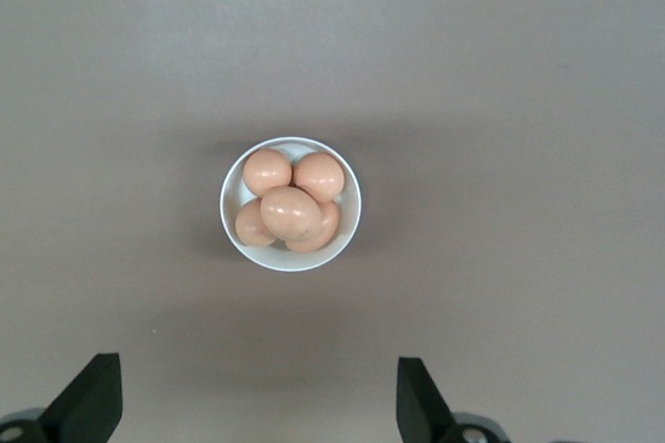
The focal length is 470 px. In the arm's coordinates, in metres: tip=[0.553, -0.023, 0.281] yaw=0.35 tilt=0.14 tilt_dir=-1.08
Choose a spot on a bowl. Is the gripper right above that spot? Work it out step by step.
Bowl: pixel (288, 204)
Where the gripper would land: (272, 205)
Error right in the image ≈ 0.013 m
Error up in the image ≈ 0.001 m
Image right, in the arm's axes = (cos(yaw), sin(yaw)) = (cos(0.35), sin(0.35)) = (0.939, 0.343)
Image up, in the arm's axes = (-sin(yaw), cos(yaw)) = (-0.343, 0.939)
Move = error right × image right + error up × image up = 0.013 × (0.939, 0.343) + 0.001 × (-0.343, 0.939) = (0.012, 0.005) m
New position = tip + move = (0.553, -0.023) + (0.012, 0.005) = (0.565, -0.018) m
Length of the move = √(0.012² + 0.005²) = 0.013 m
Lined up (within 0.02 m)? 0.013 < 0.02, so yes
